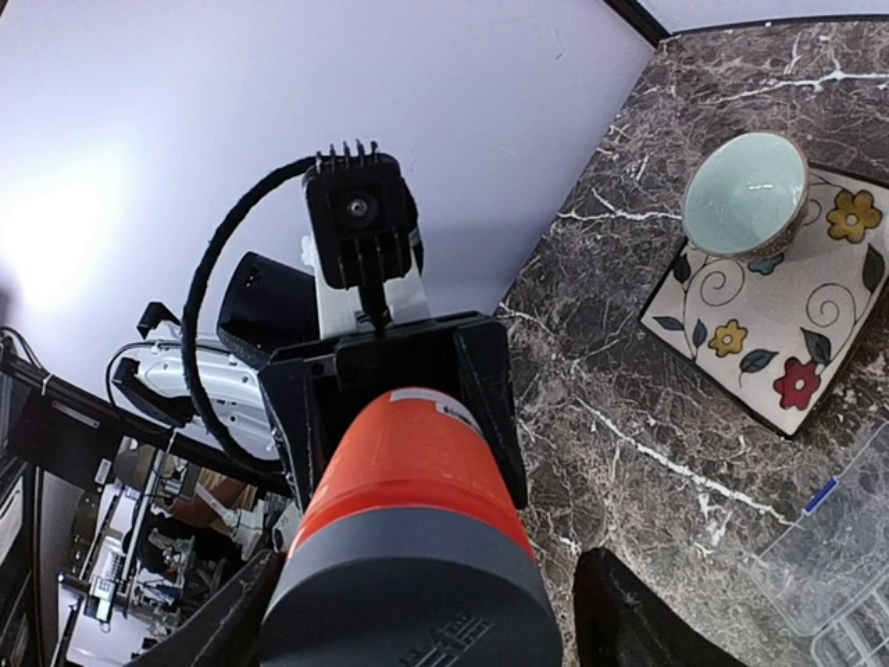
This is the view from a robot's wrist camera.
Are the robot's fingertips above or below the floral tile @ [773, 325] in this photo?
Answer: below
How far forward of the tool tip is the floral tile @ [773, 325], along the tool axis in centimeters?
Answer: 21.6
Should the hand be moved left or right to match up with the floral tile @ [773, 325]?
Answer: right
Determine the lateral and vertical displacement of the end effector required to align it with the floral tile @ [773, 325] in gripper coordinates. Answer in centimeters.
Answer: right by 26.3, then down by 3.7
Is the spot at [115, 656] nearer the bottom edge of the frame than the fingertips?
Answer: yes
